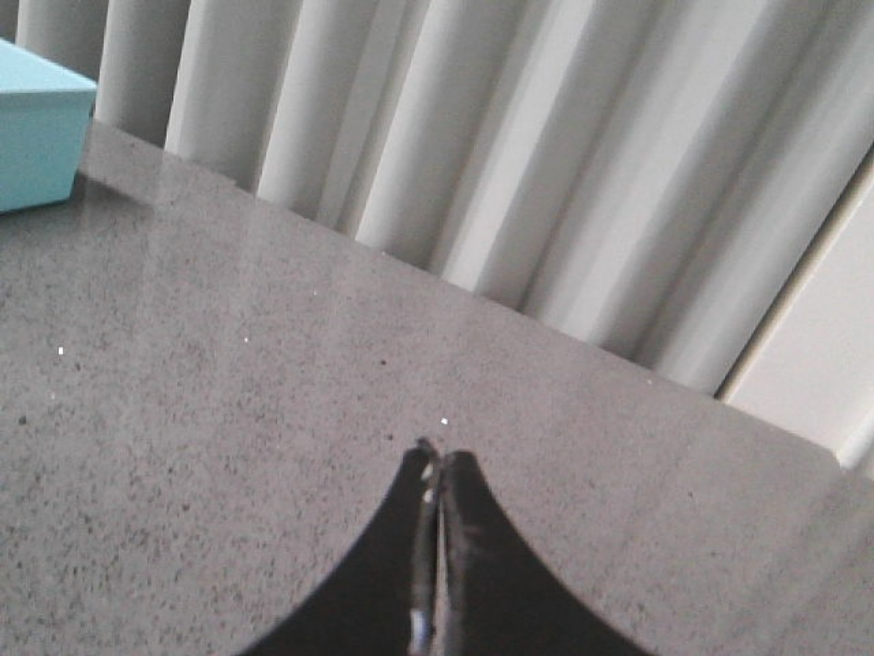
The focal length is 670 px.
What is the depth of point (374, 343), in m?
0.540
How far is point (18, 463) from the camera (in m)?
0.324
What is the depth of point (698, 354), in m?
0.675
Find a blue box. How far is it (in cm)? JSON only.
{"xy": [47, 101], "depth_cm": 49.8}
